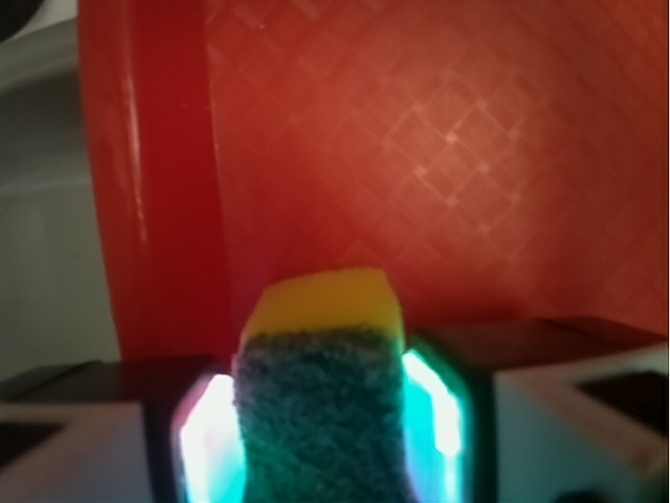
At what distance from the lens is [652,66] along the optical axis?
0.070 meters
